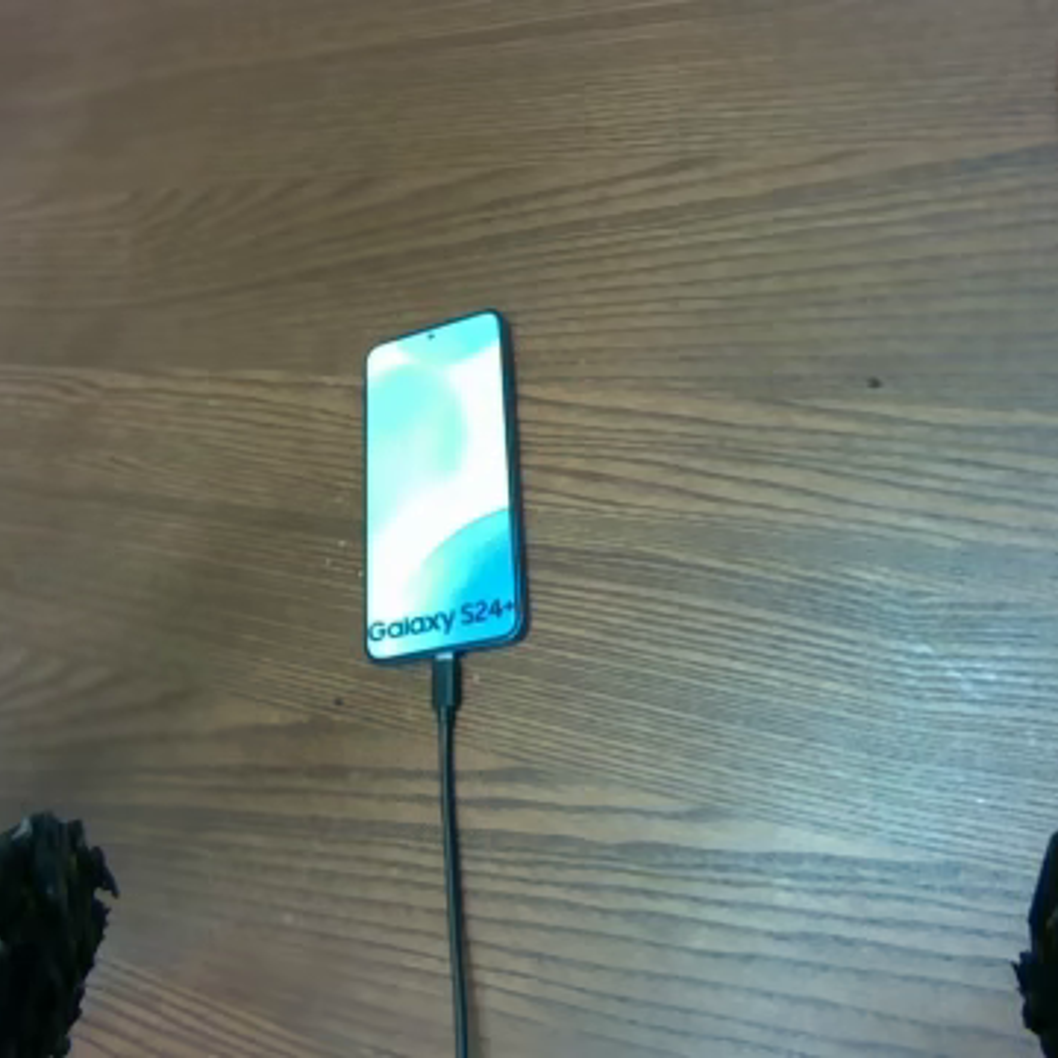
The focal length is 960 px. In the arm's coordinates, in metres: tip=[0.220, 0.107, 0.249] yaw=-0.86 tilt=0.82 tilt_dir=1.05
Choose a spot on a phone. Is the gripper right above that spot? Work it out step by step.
Phone: pixel (445, 577)
Where the gripper would land: (835, 862)
Error right in the picture ≈ -0.153 m
Error up in the picture ≈ 0.115 m
Picture right, in the arm's axes = (cos(yaw), sin(yaw)) = (cos(-0.86), sin(-0.86)) = (0.652, -0.758)
Picture up, in the arm's axes = (-sin(yaw), cos(yaw)) = (0.758, 0.652)
Move = error right × picture right + error up × picture up = -0.153 × (0.652, -0.758) + 0.115 × (0.758, 0.652) = (-0.013, 0.191) m
Target = tip + move = (0.220, 0.107) + (-0.013, 0.191) = (0.207, 0.298) m
Distance to move = √((-0.013)² + 0.191²) = 0.191 m
Lined up (within 0.02 m)? 0.191 ≥ 0.02, so no
